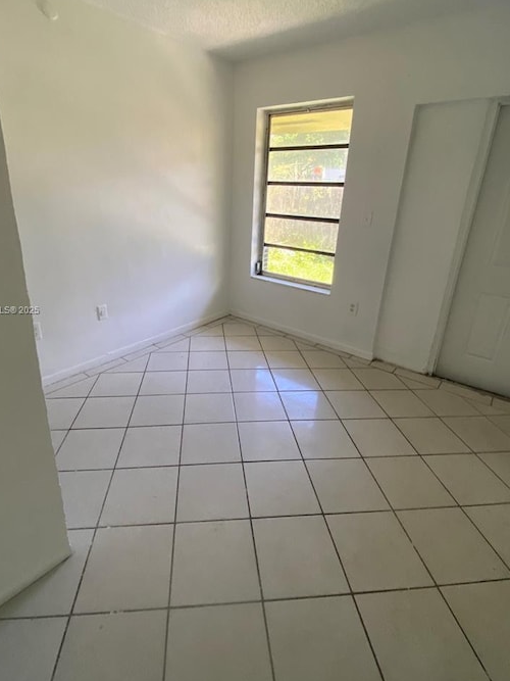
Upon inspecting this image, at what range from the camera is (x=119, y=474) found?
1.70 metres

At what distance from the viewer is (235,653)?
1140 mm

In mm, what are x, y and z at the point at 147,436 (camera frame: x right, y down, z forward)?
(-622, 531, 1947)

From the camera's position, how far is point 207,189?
3019 mm

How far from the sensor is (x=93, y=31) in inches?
74.2

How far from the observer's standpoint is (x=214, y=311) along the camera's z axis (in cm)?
363

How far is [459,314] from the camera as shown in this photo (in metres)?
2.62

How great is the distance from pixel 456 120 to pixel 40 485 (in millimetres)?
2999

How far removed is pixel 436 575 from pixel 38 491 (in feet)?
4.88

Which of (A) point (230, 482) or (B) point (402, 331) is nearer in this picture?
(A) point (230, 482)

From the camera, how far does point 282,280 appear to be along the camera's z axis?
3.38 m

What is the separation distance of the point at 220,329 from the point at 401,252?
1.76 m

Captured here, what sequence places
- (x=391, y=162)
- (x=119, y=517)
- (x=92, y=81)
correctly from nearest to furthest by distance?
(x=119, y=517) → (x=92, y=81) → (x=391, y=162)

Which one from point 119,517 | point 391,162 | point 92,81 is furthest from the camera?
point 391,162

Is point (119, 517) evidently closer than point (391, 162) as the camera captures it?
Yes

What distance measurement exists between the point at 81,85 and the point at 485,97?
2.50 metres

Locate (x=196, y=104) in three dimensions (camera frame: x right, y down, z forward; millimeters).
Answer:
(-501, -1999, 2654)

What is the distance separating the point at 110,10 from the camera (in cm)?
190

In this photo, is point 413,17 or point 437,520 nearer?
point 437,520

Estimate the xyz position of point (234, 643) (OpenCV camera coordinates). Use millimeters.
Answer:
(-74, 945, 1162)

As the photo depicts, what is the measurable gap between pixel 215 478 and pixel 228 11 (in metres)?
2.72

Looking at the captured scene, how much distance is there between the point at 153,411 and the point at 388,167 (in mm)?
2383

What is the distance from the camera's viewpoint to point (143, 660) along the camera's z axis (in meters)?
1.10
